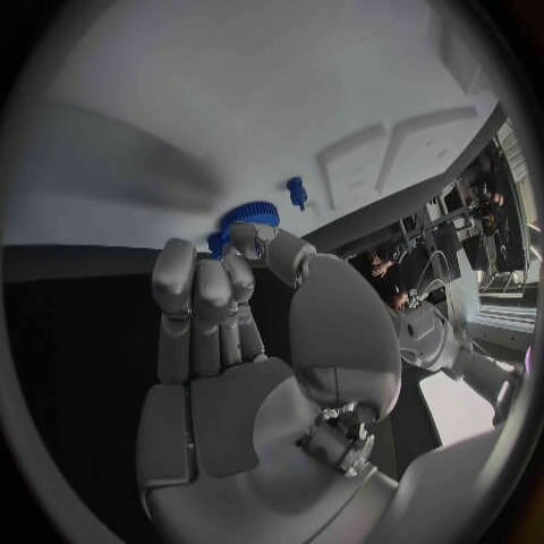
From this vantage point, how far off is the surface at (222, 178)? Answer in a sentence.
The depth is 92 millimeters.
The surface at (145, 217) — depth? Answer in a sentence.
The surface at (145, 217) sits about 90 millimeters away.
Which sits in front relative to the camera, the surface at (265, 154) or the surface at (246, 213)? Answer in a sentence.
That would be the surface at (265, 154).
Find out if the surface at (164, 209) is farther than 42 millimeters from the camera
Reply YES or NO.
YES.
